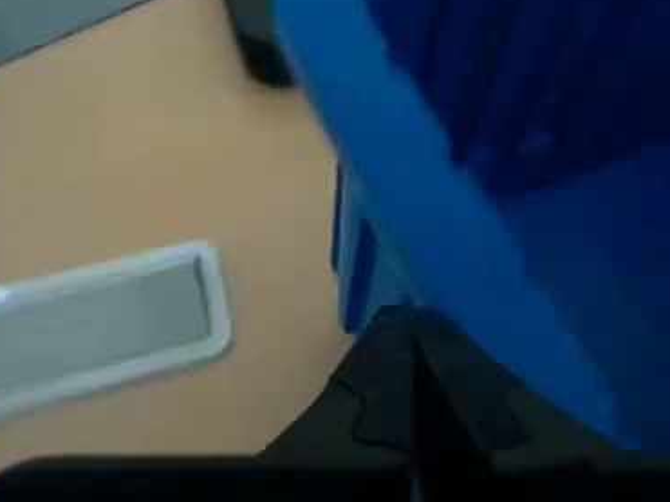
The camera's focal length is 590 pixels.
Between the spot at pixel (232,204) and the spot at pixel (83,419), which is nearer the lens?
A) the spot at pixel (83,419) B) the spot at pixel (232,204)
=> A
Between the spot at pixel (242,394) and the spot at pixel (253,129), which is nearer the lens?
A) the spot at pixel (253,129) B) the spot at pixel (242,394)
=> B
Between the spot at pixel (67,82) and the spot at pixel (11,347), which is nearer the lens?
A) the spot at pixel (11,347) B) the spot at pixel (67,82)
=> A
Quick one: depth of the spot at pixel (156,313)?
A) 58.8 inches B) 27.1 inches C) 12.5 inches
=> C
